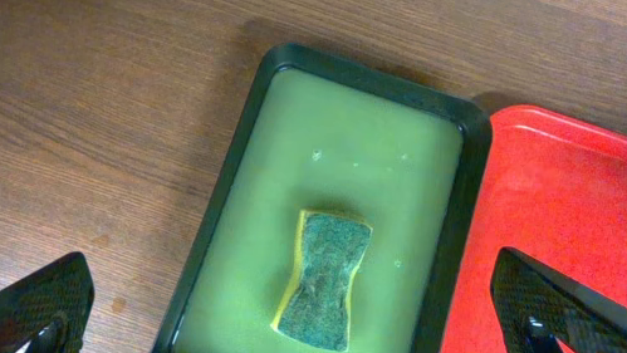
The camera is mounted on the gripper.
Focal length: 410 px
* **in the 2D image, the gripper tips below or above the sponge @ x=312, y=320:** above
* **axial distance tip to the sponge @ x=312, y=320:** 5.2 inches
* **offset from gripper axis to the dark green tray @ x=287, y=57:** left by 0.3 inches, then down by 0.9 inches
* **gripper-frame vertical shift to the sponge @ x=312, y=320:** down by 7.1 inches
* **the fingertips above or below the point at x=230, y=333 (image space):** above
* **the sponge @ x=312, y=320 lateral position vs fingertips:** right by 0.5 inches
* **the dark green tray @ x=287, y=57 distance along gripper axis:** 10.2 inches
